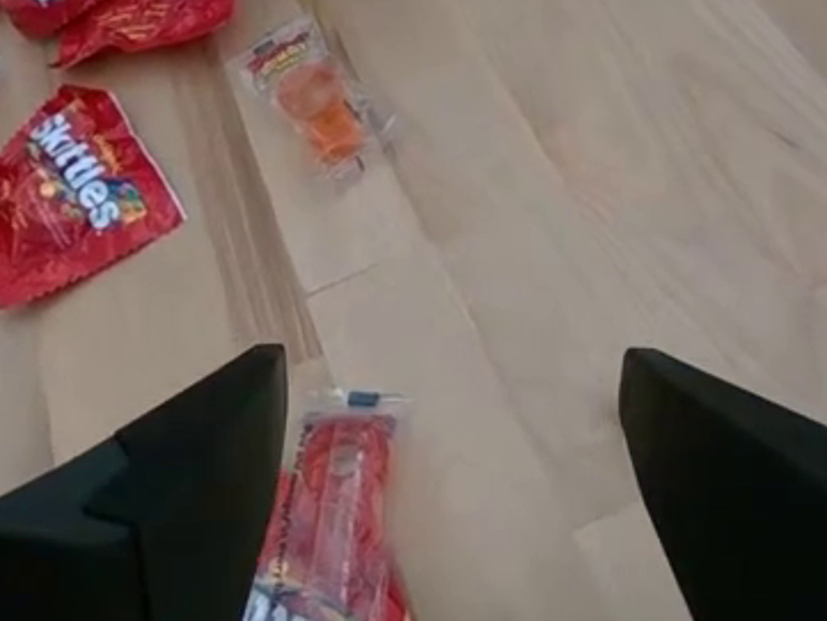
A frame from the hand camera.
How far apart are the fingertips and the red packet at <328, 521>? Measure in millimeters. 110 mm from the fingertips.
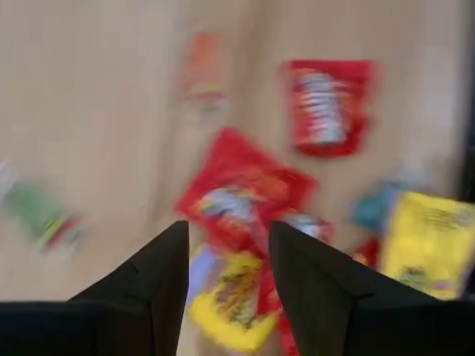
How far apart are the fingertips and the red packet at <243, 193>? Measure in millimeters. 113 mm from the fingertips.
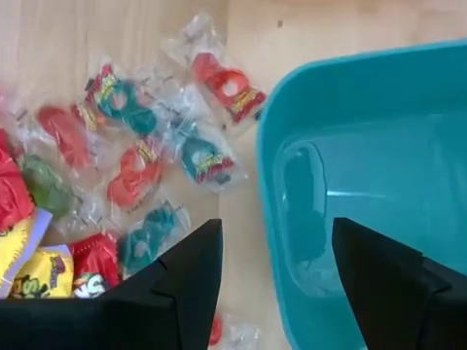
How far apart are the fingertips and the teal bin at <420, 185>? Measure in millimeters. 161 mm from the fingertips.
